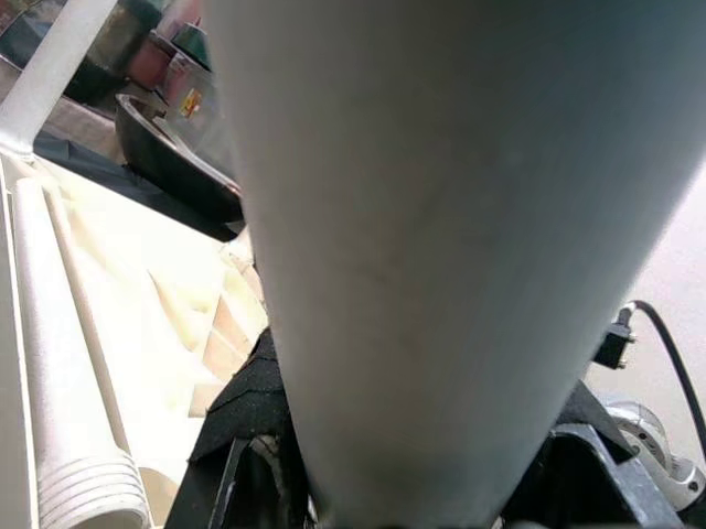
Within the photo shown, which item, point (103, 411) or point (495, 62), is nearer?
point (495, 62)

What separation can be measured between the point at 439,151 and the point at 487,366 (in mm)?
22

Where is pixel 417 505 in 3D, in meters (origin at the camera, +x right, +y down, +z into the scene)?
(0.007, 0.030, 0.056)

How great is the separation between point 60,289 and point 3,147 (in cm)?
20.2

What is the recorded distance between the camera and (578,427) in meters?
0.06

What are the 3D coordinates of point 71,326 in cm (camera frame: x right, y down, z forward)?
(-18.2, 3.9, 28.5)

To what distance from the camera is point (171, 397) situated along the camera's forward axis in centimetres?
33.6

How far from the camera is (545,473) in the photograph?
0.214ft

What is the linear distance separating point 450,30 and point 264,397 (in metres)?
0.05

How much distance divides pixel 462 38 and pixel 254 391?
5.4cm

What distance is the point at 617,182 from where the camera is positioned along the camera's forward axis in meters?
0.04

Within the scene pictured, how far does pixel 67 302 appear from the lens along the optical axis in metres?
0.30

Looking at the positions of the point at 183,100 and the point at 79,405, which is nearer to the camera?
the point at 79,405

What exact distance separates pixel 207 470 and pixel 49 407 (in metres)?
0.23

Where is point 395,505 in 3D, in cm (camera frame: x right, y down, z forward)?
(0.5, 3.0, 5.7)

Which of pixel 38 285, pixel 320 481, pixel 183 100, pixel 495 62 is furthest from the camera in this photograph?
pixel 183 100

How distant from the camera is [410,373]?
0.153 ft

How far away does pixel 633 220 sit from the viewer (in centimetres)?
4.1

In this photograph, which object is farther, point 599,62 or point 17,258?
point 17,258

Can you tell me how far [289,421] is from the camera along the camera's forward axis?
2.42 inches

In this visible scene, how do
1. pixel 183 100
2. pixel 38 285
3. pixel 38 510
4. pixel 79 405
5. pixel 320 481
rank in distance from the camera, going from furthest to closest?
pixel 183 100
pixel 38 285
pixel 79 405
pixel 38 510
pixel 320 481

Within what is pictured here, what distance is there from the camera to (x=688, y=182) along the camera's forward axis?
41mm

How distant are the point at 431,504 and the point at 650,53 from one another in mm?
53
